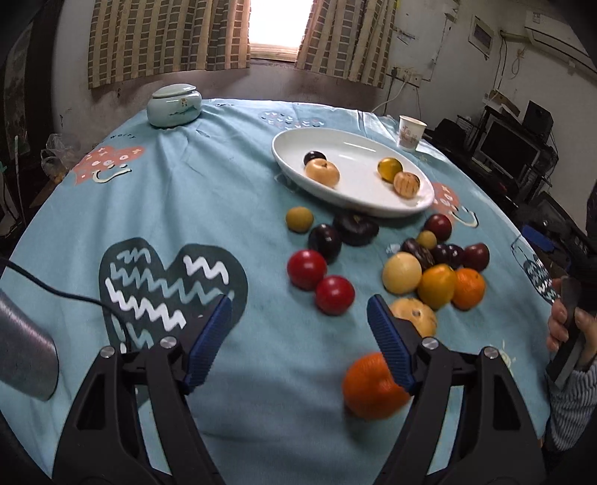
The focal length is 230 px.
What's the z-distance of the striped tan fruit near (407,185) from the camera? Roughly is fine. Spell it out.
Answer:
Thirty centimetres
What depth would a depth sensor at the camera report for the lidded celadon jar near (173,105)? Roughly is fine. Spell it out.
Answer:
Thirty-eight centimetres
I want to know how far the blurred orange near (373,387) is from the camera. Roughly is fine. Spell it out.
Answer:
Eleven centimetres
Find the depth of the paper cup near (410,133). Roughly is fine. Spell it out.
Answer:
Forty-eight centimetres
What is the distance between the camera and the pale apple near (323,172)? Roughly is fine. Spell it out.
Answer:
Twenty-seven centimetres
What is the distance between the camera and the spot at pixel (485,294)? Roughly is fine. Spell it out.
Answer:
Twenty-one centimetres
Estimate the real-world distance between the striped tan fruit near (407,185) and the yellow-green fruit near (389,169). Roughly is fine. Spell it out.
Answer:
Five centimetres
